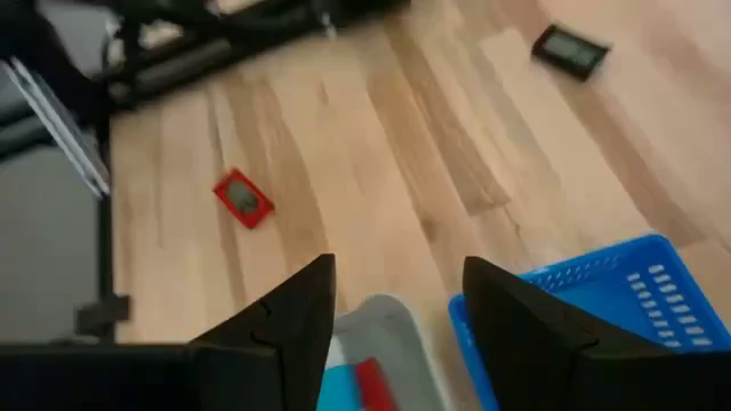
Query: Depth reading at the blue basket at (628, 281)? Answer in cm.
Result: Maybe 28.5cm.
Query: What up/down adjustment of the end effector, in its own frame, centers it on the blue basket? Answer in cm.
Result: Jog 9.8cm down.
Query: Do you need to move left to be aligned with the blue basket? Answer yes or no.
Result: no
